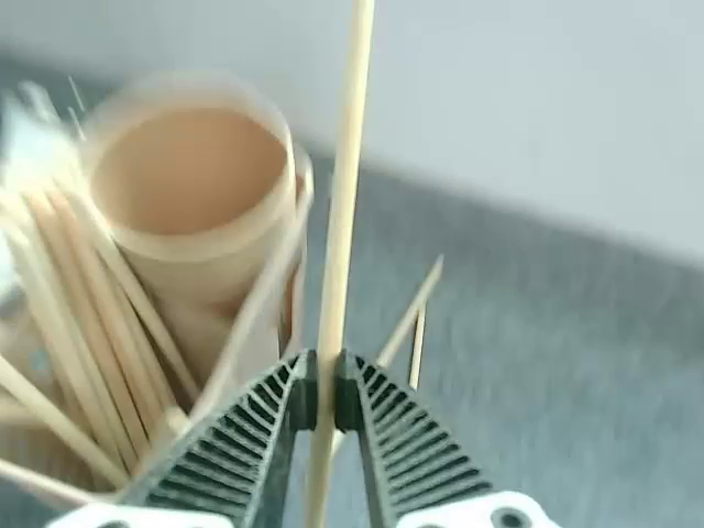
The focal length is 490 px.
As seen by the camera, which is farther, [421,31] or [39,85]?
[39,85]

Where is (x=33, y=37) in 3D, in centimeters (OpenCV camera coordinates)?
(-33.4, -22.9, 49.8)

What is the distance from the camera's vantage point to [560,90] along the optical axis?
15.13 inches

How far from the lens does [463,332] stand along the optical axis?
381mm

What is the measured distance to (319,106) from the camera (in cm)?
45.7

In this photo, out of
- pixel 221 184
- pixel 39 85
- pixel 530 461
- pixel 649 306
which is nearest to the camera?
pixel 221 184

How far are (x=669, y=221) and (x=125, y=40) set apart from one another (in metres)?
0.522

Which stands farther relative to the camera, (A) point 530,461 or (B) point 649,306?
(B) point 649,306

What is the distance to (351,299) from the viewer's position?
0.392 meters

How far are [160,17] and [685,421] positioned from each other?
0.530 m

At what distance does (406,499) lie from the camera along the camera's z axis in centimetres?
8.0

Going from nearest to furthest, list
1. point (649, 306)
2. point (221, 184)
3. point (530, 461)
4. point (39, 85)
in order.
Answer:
point (221, 184)
point (530, 461)
point (649, 306)
point (39, 85)

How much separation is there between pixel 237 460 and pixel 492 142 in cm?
39.5

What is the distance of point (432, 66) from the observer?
40.0cm

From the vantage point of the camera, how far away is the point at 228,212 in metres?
0.236

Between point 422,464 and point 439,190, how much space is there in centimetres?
41.7

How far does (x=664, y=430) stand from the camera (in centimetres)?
34.3

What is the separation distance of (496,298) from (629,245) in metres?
0.153

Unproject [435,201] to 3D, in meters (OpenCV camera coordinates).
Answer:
(0.068, -0.060, 0.475)

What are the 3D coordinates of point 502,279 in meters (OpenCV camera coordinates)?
(0.116, 0.013, 0.419)

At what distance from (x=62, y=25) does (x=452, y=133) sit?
388 mm

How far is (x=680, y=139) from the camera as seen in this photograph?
38.3 centimetres

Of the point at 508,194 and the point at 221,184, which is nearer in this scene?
the point at 221,184
